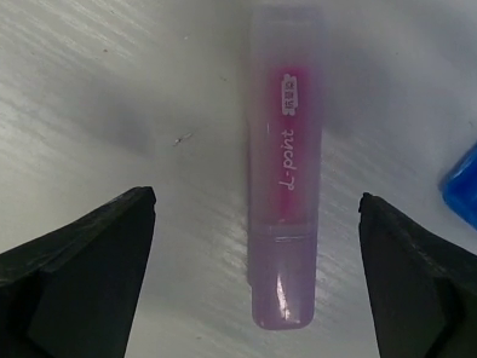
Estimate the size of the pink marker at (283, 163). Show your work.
Real span ≈ 11.7 cm
Edges: (279, 329), (288, 6)
Span in the image = √((288 − 279)² + (329 − 6)²) = 323 px
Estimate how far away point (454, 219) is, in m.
0.19
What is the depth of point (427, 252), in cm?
9.4
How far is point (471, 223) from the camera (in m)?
0.18
